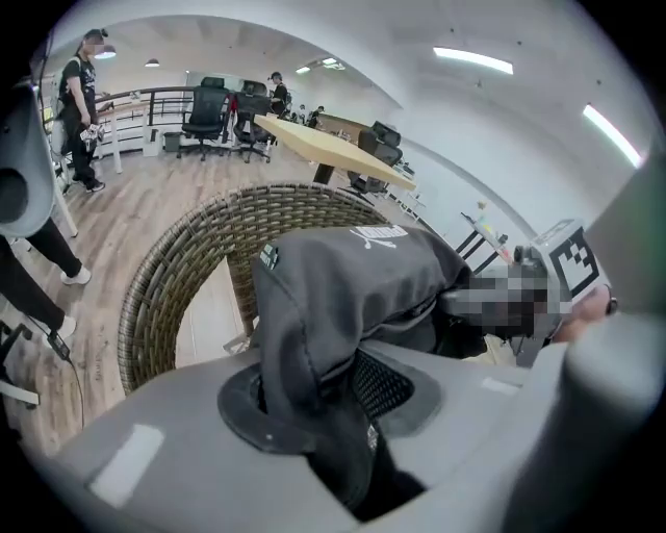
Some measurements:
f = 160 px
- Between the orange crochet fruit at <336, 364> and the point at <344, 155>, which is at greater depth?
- not in this picture
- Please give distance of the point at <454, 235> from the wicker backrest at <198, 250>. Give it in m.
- 4.0 m
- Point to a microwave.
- no microwave in view
